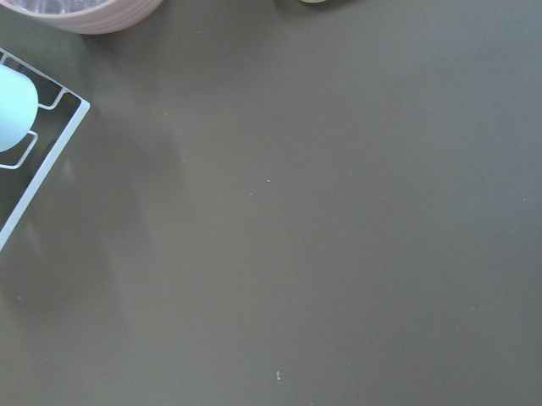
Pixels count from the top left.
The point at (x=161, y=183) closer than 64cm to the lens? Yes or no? Yes
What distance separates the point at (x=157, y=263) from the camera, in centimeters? Approx. 40.5cm
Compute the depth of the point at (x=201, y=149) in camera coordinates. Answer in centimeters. Approx. 41.0cm
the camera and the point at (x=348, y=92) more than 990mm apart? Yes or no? No
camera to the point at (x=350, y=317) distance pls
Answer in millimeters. Approx. 388mm
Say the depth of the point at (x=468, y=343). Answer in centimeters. Approx. 37.8cm
